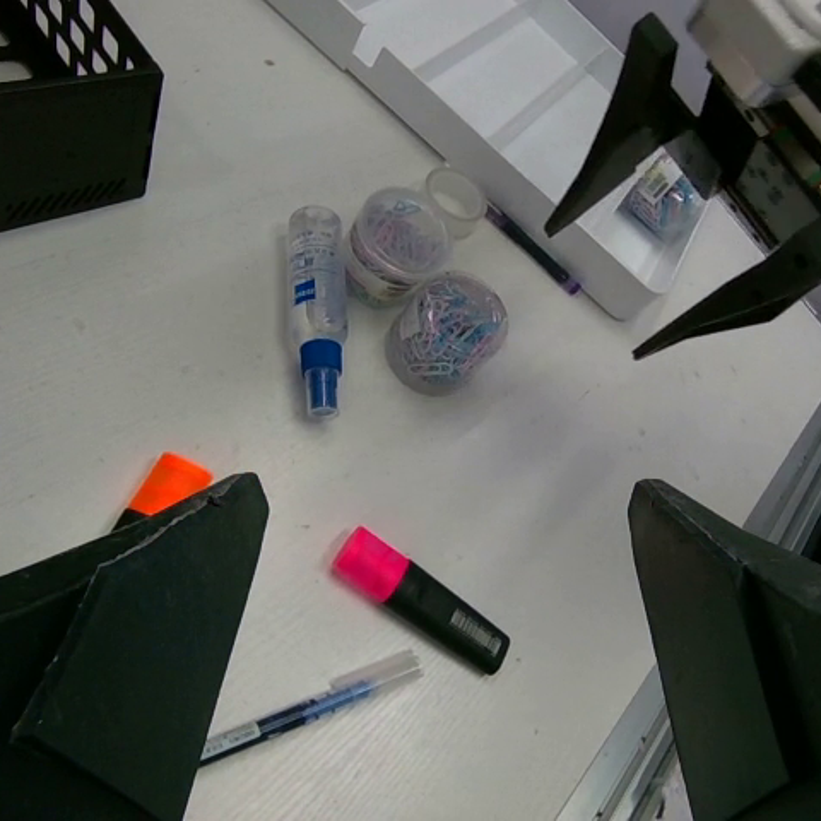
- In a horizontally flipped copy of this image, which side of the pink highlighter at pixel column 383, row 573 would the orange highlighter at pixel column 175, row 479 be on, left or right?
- Right
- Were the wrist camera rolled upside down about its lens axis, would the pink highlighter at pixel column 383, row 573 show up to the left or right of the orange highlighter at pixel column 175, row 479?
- Left
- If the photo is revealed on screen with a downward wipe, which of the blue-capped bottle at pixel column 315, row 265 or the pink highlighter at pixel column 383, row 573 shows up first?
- The blue-capped bottle
